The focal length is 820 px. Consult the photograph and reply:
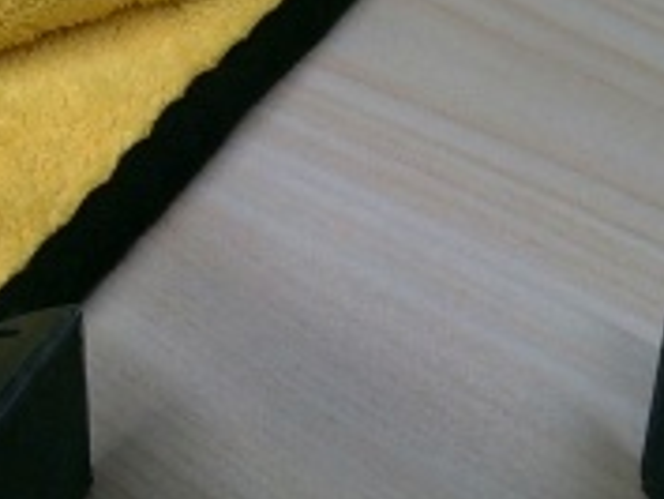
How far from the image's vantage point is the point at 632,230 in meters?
0.127

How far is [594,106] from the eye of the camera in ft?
0.464

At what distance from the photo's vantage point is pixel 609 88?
0.144 m

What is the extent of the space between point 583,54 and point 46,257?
0.320 feet

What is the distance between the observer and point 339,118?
0.138 metres

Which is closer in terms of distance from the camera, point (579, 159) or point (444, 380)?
point (444, 380)

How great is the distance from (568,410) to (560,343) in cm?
1.0

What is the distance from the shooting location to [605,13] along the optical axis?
15.4cm

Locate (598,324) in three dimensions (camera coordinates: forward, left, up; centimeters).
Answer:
(11.8, -3.8, -1.1)

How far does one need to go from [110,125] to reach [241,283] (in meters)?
0.037

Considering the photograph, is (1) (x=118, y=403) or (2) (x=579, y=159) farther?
(2) (x=579, y=159)

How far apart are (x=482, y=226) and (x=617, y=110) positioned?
3.5 centimetres

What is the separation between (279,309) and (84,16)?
66mm

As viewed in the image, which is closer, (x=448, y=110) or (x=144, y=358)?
(x=144, y=358)

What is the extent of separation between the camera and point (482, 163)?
13.4 cm

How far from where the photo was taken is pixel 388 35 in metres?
0.149

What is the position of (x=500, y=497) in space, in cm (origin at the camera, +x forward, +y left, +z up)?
(10.4, -2.2, -3.2)

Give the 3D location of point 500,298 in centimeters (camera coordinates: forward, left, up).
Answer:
(12.0, -2.4, -0.7)

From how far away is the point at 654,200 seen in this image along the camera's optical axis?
131 millimetres

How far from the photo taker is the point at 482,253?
0.124 metres

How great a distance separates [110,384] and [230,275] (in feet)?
0.078
